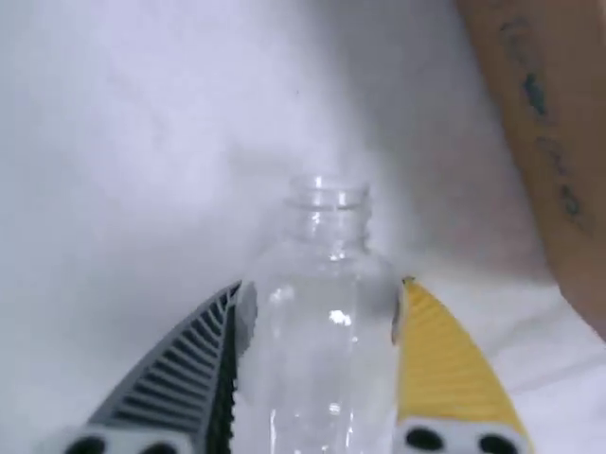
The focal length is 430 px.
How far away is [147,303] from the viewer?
13.2 cm

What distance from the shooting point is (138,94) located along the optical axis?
0.114 meters

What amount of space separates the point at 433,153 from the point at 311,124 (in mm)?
33

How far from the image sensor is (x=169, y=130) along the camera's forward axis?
117mm

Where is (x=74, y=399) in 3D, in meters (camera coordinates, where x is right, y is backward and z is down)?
(-0.077, -0.143, 0.057)

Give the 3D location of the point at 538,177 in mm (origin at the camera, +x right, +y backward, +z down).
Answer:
(55, -100, -12)

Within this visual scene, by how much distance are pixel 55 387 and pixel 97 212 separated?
2.52 inches

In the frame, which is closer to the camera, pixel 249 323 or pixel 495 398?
pixel 495 398

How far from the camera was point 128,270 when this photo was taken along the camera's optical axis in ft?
0.423

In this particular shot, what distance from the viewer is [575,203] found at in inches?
3.42

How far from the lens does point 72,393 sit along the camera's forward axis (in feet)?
0.468

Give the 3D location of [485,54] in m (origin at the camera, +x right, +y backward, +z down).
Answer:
(0.042, -0.100, -0.041)

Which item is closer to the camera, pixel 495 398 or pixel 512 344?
pixel 495 398

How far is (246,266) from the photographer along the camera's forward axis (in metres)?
0.127

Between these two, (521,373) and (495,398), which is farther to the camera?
(521,373)

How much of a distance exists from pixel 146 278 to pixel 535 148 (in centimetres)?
11.0

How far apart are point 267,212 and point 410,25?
6.1 cm

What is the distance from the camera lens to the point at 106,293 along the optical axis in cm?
13.2

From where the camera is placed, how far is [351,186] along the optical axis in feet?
0.390

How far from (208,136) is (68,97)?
0.128 feet

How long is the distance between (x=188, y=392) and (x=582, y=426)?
12.3 centimetres
